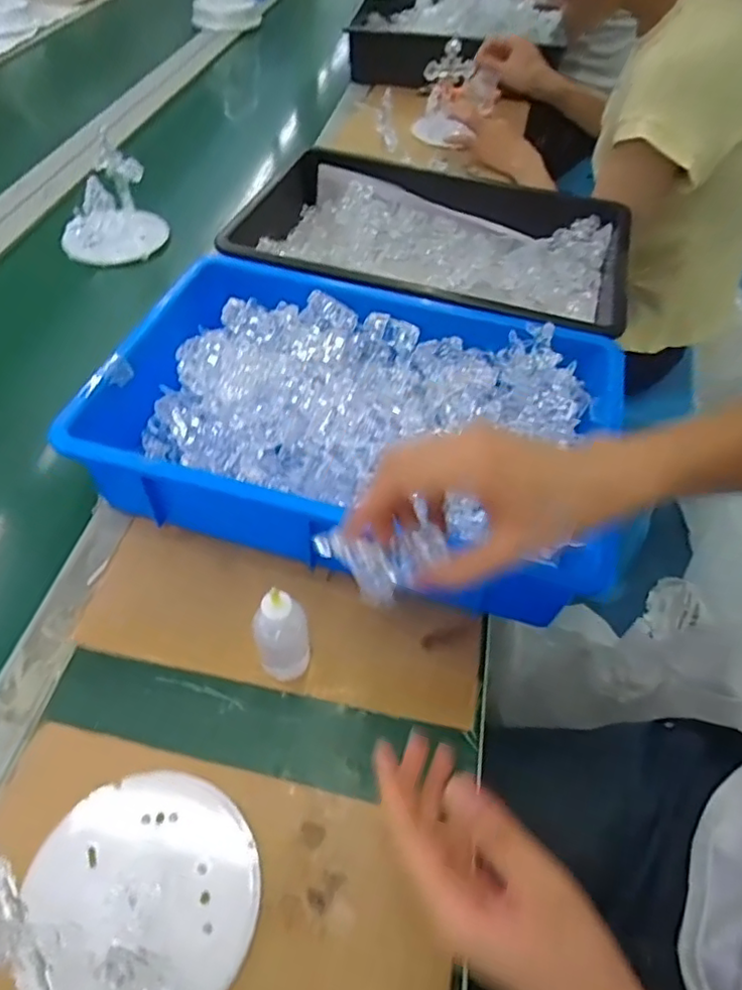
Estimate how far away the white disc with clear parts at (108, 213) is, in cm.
76.4
